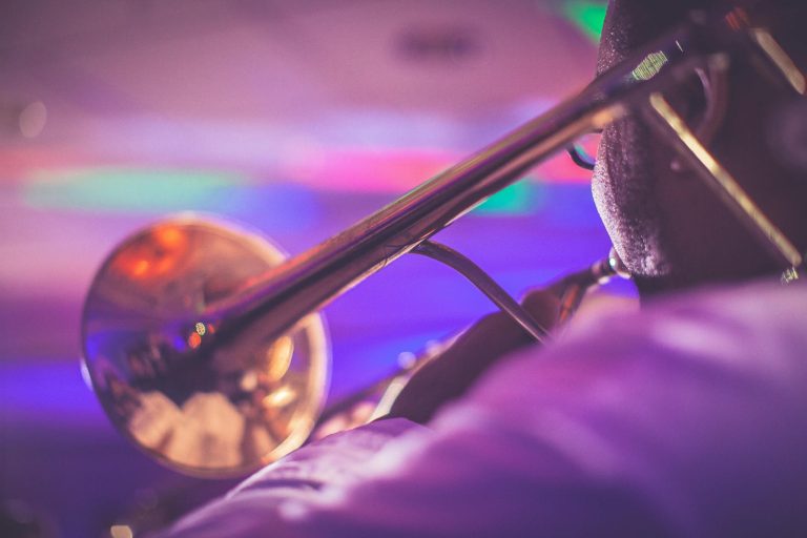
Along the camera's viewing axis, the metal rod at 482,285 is 43.0 cm out.
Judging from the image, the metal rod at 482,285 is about 9.0 cm long.
